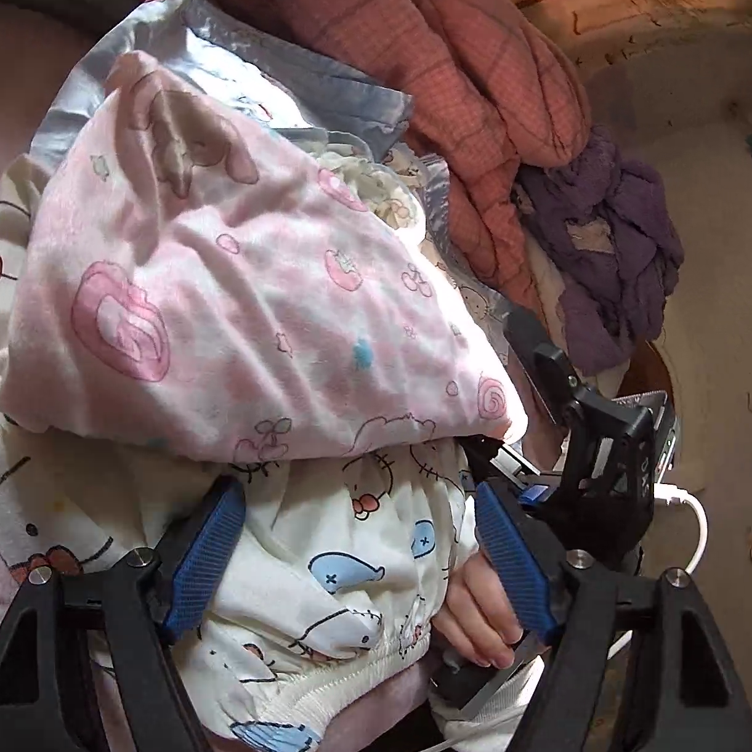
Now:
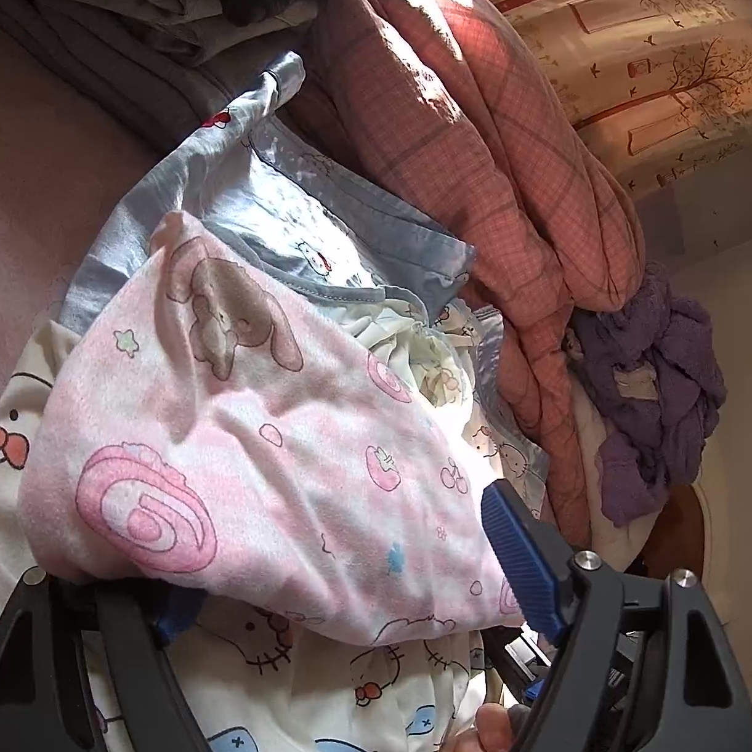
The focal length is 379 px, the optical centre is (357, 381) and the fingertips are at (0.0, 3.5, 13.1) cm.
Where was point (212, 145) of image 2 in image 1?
[154, 14]
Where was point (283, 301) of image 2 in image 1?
[237, 123]
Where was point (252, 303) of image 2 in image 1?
[208, 126]
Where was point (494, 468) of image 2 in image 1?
[457, 295]
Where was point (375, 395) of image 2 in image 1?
[330, 204]
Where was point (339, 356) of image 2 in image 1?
[293, 170]
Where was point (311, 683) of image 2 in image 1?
[303, 493]
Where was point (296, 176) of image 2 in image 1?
[231, 47]
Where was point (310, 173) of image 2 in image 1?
[244, 44]
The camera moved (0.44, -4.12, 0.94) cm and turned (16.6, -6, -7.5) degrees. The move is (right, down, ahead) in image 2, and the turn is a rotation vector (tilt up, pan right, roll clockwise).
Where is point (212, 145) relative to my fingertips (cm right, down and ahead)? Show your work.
Same point in image 1: (154, 14)
Lens distortion: too large to triangulate
Depth by eye ≈ 13.9 cm
Right of the camera ≈ -6.6 cm
Down from the camera ≈ -10.8 cm
From the fingertips = (right, down, depth) - fingertips = (-6.6, -10.8, 13.9) - (0.0, 3.5, 13.1) = (-6.6, -14.3, 0.8) cm
Is that point where the fingertips would close? no
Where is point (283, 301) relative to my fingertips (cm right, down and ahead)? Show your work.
Same point in image 1: (237, 123)
Lens distortion: too large to triangulate
Depth by eye ≈ 12.3 cm
Right of the camera = (x - centre x) · depth / focal length = (283 - 357) · 12.3 / 379 = -2.4 cm
Down from the camera = (y - centre y) · depth / focal length = (301 - 381) · 12.3 / 379 = -2.6 cm
From the fingertips = (right, down, depth) - fingertips = (-2.4, -2.6, 12.3) - (0.0, 3.5, 13.1) = (-2.4, -6.1, -0.8) cm
Is that point where the fingertips would close? no
